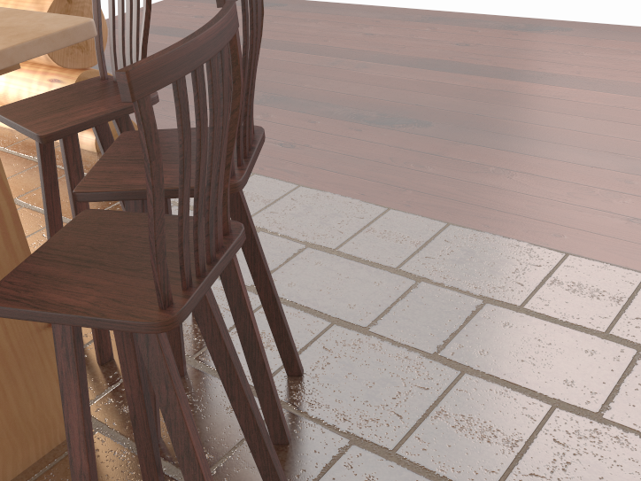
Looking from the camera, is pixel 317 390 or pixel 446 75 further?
pixel 446 75

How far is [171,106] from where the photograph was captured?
4984 millimetres

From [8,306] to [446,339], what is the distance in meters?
1.56

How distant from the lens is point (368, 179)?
378 centimetres

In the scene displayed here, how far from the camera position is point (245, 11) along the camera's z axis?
1735 mm

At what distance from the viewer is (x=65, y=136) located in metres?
2.32

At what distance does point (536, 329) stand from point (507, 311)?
139mm

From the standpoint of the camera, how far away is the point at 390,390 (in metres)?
2.46

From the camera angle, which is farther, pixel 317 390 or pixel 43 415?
pixel 317 390

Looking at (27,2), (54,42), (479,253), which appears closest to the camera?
(54,42)

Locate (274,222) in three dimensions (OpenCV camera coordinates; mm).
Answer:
(-207, -79, 3491)

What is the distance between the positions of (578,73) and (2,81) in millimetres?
3443

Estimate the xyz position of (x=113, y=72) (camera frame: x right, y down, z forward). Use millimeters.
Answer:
(-703, -572, 2659)

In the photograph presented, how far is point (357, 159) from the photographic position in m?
3.99

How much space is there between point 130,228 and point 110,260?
0.45 feet

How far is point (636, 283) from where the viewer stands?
2.82 m

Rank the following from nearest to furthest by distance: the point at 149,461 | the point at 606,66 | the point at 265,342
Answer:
the point at 149,461 < the point at 265,342 < the point at 606,66

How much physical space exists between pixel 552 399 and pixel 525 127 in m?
2.12

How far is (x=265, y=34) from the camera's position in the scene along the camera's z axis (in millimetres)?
6286

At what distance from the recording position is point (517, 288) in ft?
9.41

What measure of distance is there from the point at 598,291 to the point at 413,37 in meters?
3.43

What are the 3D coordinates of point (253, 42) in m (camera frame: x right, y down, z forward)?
(-0.16, -0.46, 1.83)
